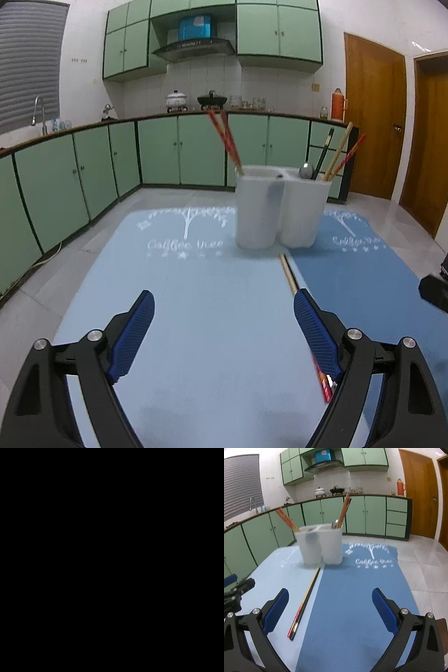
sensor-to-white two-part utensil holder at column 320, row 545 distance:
33 cm.
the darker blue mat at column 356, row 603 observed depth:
22 cm.
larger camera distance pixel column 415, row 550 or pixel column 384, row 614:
Pixel column 415, row 550.
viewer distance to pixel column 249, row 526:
103 cm.
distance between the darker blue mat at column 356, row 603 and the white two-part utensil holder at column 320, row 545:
20 cm.
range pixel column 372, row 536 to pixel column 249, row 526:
202 cm.
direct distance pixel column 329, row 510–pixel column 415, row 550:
168 cm.
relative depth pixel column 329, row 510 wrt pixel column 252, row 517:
81 cm.
